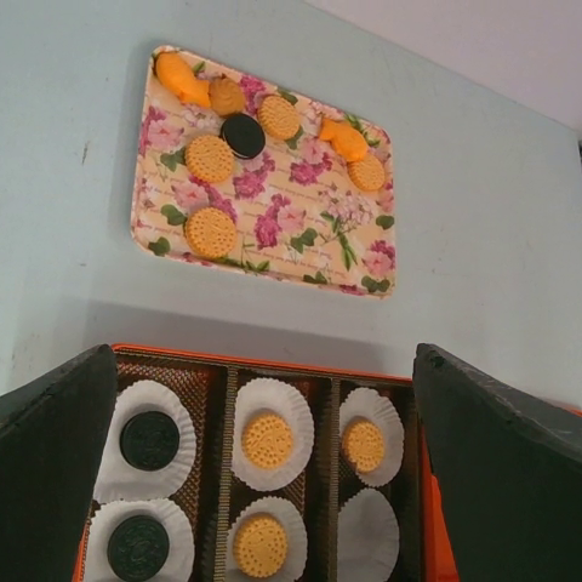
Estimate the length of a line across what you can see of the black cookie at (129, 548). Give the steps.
Physical size ~ 4.7 cm
Endpoints: (107, 548), (169, 548)
Size in the image = 169 - 107 = 62 px
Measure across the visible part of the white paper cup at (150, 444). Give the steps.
Physical size ~ 8.8 cm
Endpoints: (138, 500), (164, 387)
Size in the image = sqrt((164 - 138)**2 + (500 - 387)**2) = 116 px
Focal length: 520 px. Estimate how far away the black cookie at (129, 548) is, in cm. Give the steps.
Depth = focal length * physical size / size in the image = 520 * 4.7 / 62 = 39.4 cm
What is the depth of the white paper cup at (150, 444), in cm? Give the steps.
Depth = focal length * physical size / size in the image = 520 * 8.8 / 116 = 39.4 cm
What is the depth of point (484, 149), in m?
0.738
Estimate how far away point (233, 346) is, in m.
0.483
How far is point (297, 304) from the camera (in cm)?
52.6
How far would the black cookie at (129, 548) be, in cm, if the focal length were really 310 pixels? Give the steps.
Depth = focal length * physical size / size in the image = 310 * 4.7 / 62 = 23.5 cm
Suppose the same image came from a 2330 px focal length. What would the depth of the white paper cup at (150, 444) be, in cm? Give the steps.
Depth = focal length * physical size / size in the image = 2330 * 8.8 / 116 = 176.8 cm
